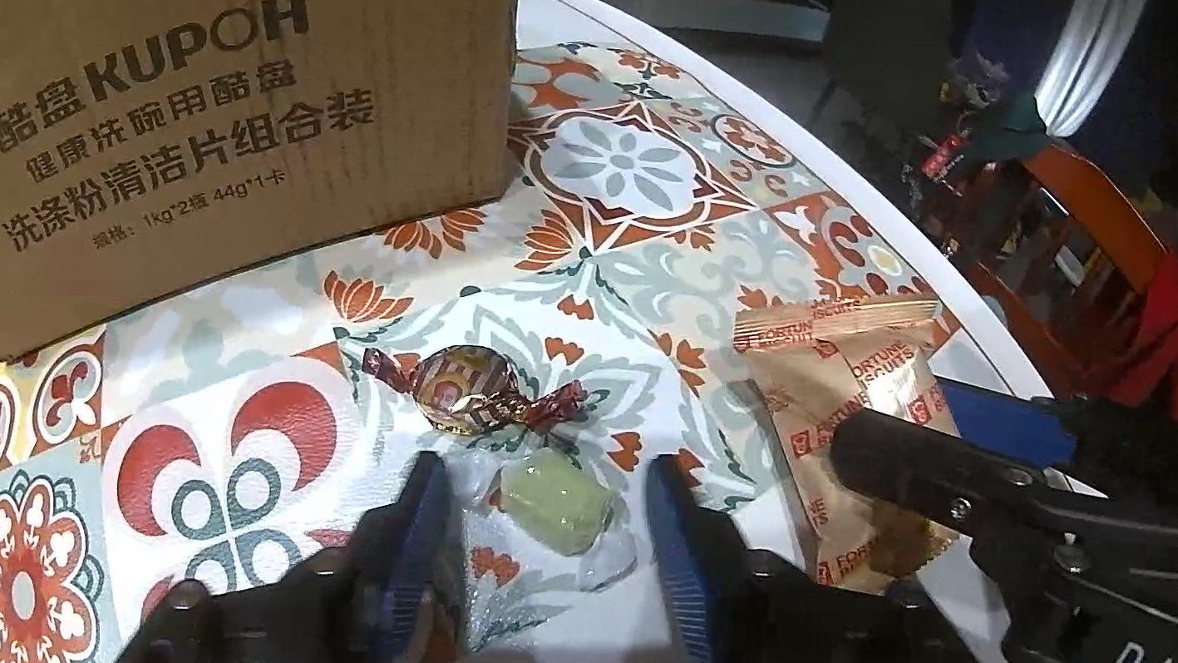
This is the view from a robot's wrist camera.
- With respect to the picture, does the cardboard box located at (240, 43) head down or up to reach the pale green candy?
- Down
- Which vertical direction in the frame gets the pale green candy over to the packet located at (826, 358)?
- Up
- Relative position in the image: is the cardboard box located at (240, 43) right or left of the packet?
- Left
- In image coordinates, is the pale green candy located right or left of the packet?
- Left
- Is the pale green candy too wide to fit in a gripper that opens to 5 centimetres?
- Nope
